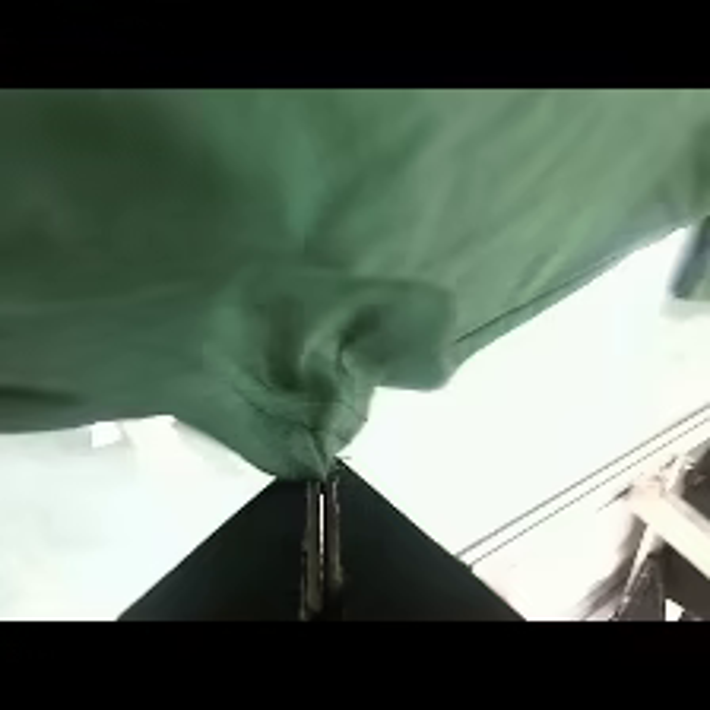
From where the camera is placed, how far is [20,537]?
0.667ft

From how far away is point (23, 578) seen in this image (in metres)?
0.21
